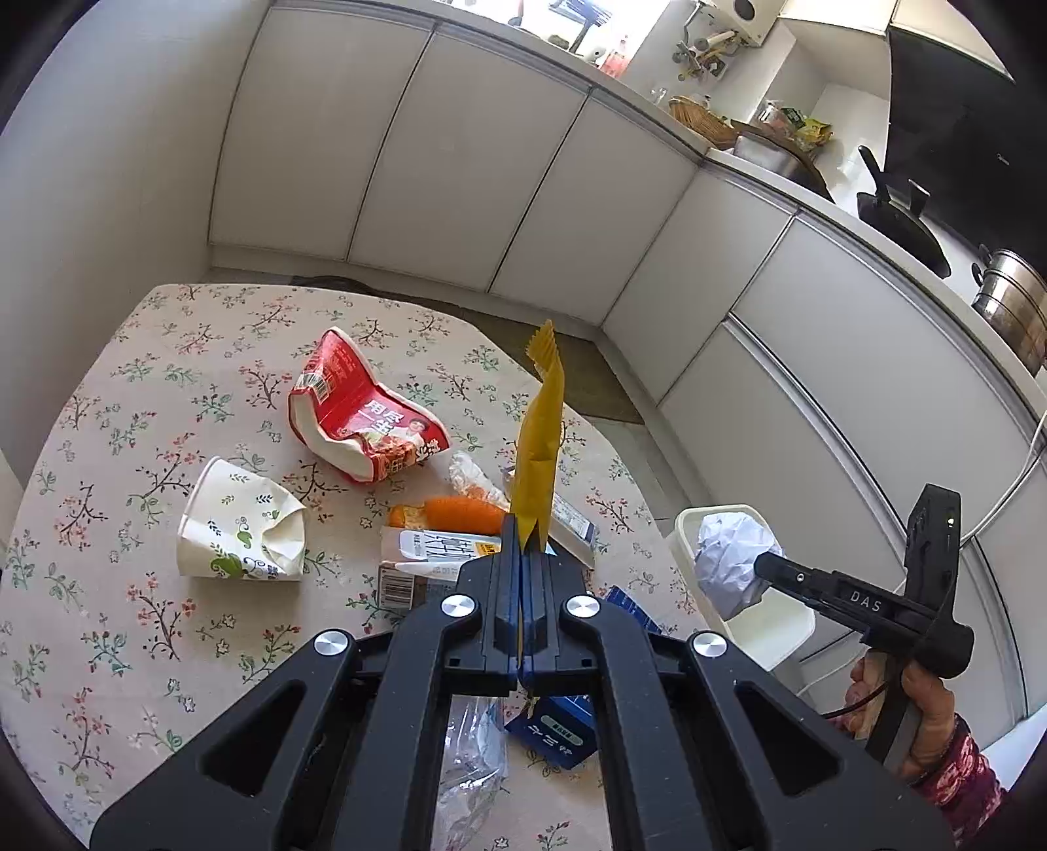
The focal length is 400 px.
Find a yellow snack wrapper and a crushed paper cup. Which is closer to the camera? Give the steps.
Yellow snack wrapper: pixel (540, 429), depth ≈ 11.4 cm
Crushed paper cup: pixel (241, 527), depth ≈ 19.9 cm
Depths: 11.4 < 19.9
Closer: yellow snack wrapper
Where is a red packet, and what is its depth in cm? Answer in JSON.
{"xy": [361, 427], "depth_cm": 29.5}
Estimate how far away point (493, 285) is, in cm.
108.1
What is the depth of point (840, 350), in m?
0.592
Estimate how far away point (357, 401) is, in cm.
30.9
